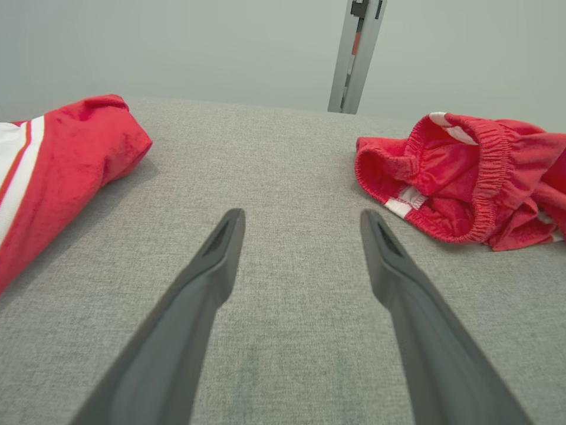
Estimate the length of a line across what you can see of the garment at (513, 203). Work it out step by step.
Actual span ≈ 9.9 cm
Endpoints: (507, 250), (525, 123)
Span in the image = √((525 - 507)² + (250 - 123)²) = 128 px
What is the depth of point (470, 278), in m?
0.20
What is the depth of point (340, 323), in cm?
17.2
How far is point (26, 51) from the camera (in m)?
0.57
